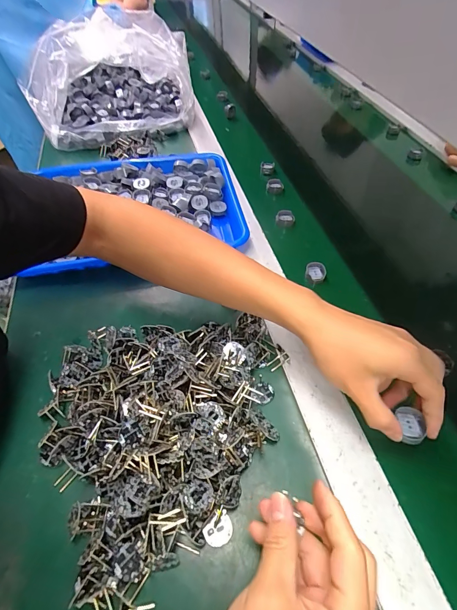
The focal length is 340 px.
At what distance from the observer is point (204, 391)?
1.050ft

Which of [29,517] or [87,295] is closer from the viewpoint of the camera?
[29,517]

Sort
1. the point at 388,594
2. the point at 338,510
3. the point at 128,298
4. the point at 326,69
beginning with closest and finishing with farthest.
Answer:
the point at 338,510, the point at 388,594, the point at 128,298, the point at 326,69

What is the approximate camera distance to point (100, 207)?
0.316 m

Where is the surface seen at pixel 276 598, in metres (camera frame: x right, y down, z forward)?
(0.026, 0.158, 0.185)

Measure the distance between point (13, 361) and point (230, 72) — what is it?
53.13 inches

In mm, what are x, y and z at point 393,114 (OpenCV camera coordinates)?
(371, -427, 735)

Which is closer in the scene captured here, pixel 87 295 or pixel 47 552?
pixel 47 552

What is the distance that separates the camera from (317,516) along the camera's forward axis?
23.2 cm

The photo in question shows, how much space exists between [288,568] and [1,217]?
302mm

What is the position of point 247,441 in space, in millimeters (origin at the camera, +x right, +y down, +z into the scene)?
(18, 123, 306)

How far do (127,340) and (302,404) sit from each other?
0.193 metres

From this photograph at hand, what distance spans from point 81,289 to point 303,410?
0.311 metres

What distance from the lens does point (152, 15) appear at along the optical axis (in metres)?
0.711

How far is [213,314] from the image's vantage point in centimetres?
40.5

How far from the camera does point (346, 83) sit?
82.3cm

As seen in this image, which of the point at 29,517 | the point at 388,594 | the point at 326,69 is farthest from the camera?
the point at 326,69

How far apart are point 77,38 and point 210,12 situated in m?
1.847

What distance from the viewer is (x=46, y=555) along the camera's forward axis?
266mm

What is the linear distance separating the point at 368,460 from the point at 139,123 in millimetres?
649

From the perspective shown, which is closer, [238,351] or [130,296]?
[238,351]

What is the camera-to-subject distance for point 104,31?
72.0 cm

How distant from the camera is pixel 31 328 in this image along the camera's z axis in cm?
39.4
